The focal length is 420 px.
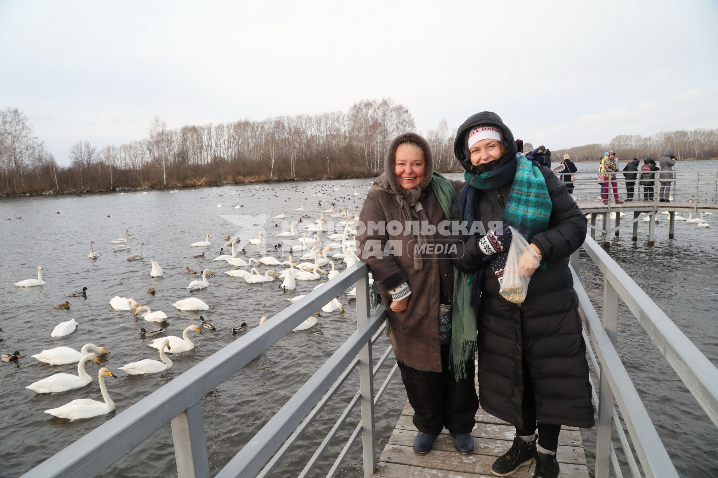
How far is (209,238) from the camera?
1959 cm

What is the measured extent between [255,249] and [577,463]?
15717 millimetres

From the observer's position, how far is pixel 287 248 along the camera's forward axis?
1688 centimetres

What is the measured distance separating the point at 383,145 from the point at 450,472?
5898 cm

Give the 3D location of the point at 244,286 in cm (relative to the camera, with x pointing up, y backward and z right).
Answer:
(-138, -1205, -330)

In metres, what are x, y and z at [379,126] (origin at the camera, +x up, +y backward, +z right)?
(16.58, -61.47, 2.93)

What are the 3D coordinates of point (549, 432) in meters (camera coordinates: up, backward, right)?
(-1.08, -2.33, 1.06)

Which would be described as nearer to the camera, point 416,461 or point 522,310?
point 522,310

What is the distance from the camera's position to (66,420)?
20.3 feet

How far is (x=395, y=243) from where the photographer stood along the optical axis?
93.8 inches

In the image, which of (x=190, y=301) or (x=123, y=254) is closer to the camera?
(x=190, y=301)

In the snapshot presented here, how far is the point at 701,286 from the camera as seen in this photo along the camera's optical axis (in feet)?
35.7

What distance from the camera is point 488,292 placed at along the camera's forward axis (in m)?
2.30

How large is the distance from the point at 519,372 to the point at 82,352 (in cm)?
803

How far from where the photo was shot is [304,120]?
257 ft

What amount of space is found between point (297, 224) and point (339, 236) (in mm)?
4594

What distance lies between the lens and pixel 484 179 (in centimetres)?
219

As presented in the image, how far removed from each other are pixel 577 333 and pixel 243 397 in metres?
5.56

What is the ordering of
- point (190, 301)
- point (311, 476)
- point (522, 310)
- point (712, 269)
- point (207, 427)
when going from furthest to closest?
point (712, 269) > point (190, 301) > point (207, 427) > point (311, 476) > point (522, 310)

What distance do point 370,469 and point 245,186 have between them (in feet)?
176

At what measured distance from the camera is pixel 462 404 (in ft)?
8.79

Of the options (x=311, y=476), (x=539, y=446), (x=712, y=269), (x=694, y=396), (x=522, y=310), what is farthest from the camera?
(x=712, y=269)

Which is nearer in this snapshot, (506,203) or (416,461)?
(506,203)
